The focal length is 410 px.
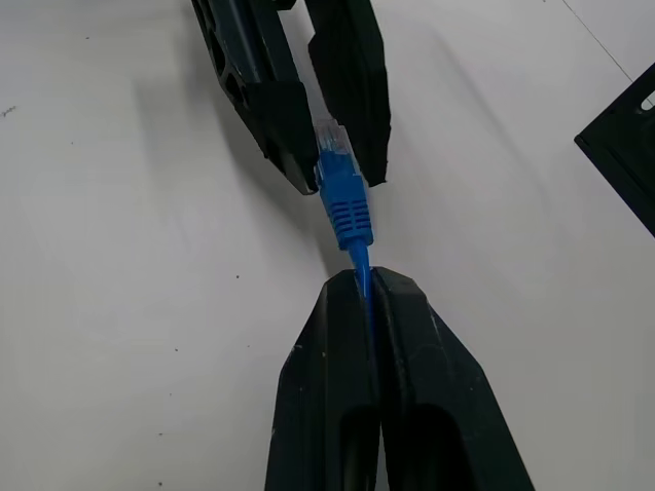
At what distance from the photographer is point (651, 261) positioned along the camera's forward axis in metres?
0.193

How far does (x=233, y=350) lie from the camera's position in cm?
12.3

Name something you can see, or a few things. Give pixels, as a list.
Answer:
- blue cable (350, 209)

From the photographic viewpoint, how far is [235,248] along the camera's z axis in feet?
0.461

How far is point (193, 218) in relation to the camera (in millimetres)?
142

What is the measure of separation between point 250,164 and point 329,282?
0.086m

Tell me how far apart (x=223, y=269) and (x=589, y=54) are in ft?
0.958

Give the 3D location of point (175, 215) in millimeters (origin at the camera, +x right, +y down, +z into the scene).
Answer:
(-53, -11, 141)

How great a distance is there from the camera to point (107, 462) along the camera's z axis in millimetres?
103

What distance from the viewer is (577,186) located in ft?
0.675

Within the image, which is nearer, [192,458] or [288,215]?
[192,458]

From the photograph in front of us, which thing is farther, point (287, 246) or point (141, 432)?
point (287, 246)

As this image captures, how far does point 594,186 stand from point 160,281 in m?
0.212

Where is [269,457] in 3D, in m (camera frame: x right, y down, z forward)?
(-0.008, 0.030, 0.056)

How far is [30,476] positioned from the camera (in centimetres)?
9.9

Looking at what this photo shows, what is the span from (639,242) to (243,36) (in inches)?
8.01

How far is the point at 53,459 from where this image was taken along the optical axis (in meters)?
0.102

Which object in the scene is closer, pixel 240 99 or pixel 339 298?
pixel 339 298
